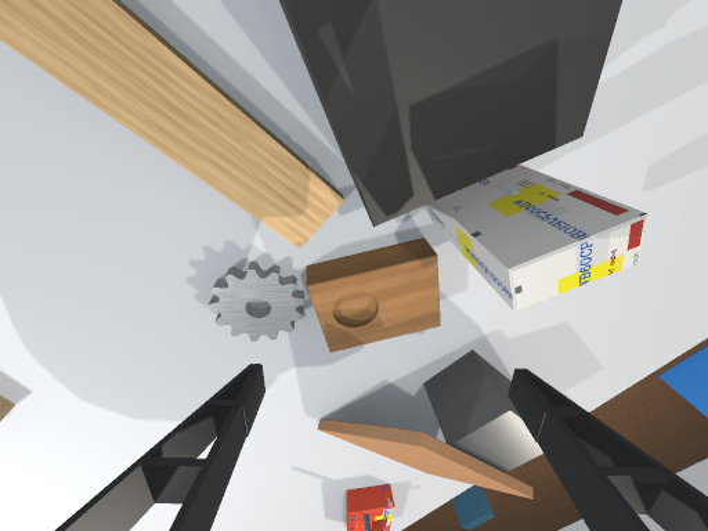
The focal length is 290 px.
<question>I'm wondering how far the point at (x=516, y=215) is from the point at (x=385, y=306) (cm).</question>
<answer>8</answer>
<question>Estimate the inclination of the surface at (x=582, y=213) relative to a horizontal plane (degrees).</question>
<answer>90</answer>
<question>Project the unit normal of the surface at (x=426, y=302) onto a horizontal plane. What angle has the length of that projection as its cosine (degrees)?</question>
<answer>90</answer>
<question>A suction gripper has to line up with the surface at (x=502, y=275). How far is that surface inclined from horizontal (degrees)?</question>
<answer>89</answer>
